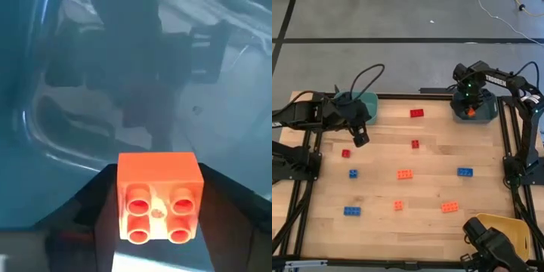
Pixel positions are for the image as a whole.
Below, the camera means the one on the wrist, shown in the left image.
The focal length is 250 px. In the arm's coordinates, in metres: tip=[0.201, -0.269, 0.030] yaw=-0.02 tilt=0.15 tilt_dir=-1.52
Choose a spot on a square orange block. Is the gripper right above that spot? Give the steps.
Square orange block: at (159, 197)
Spot straight below the gripper: (152, 177)
Error right in the picture ≈ 0.000 m
Error up in the picture ≈ 0.006 m, after correcting for the viewing angle (in raw pixels, the point is below the landing spot)
Picture right, in the arm's axes = (cos(yaw), sin(yaw)) = (cos(-0.02), sin(-0.02)) = (1.000, -0.020)
Picture up, in the arm's axes = (-sin(yaw), cos(yaw)) = (0.020, 1.000)
Move = error right · picture right + error up · picture up = 0.000 · (1.000, -0.020) + 0.006 · (0.020, 1.000) = (0.000, 0.006) m
Goal = tip + move = (0.201, -0.269) + (0.000, 0.006) = (0.201, -0.263) m
Length of the move = √(0.000² + 0.006²) = 0.006 m
Lined up (within 0.02 m)? 0.006 < 0.02, so yes
